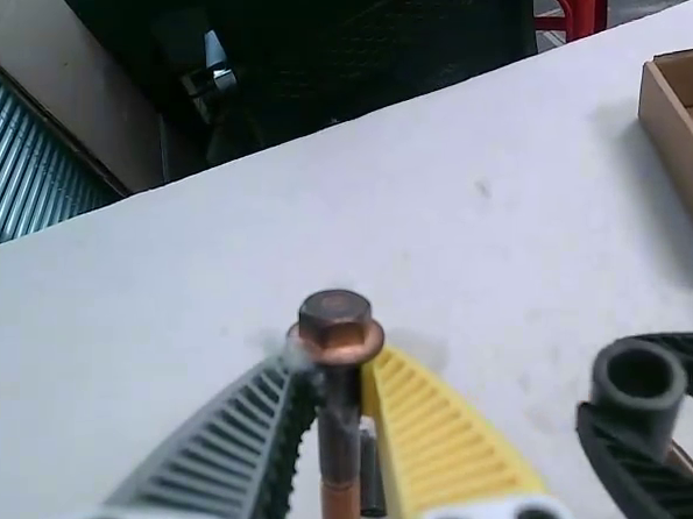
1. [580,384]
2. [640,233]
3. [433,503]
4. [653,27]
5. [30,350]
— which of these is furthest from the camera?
[653,27]

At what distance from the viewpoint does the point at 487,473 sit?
3.43 inches

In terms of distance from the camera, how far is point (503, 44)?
0.780 m

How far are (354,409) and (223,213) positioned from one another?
30.6 centimetres

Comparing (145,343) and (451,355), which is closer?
(451,355)

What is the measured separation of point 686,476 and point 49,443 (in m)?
0.314

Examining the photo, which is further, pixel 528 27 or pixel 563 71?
pixel 528 27

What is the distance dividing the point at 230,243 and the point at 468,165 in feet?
0.594

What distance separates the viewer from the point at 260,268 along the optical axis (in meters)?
0.358

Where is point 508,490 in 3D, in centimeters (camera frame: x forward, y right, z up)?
(8.4, 2.6, -3.7)

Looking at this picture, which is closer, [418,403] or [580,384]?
[418,403]

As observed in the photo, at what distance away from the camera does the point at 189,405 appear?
29.5cm

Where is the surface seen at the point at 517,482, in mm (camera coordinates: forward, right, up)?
(85, 28, -36)

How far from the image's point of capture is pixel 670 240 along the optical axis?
29.1 centimetres

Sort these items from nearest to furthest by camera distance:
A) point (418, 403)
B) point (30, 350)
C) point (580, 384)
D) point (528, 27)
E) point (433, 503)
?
point (433, 503)
point (418, 403)
point (580, 384)
point (30, 350)
point (528, 27)

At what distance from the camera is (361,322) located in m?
0.118

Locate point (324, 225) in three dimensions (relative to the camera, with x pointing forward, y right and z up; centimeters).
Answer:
(37.1, -1.6, 2.4)

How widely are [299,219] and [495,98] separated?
18.7 cm

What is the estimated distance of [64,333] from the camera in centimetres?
35.9

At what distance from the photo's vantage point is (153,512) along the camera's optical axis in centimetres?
7.9

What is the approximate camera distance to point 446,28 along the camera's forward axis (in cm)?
74.5

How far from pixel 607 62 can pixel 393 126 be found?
0.575 feet

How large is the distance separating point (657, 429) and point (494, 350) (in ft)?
0.542
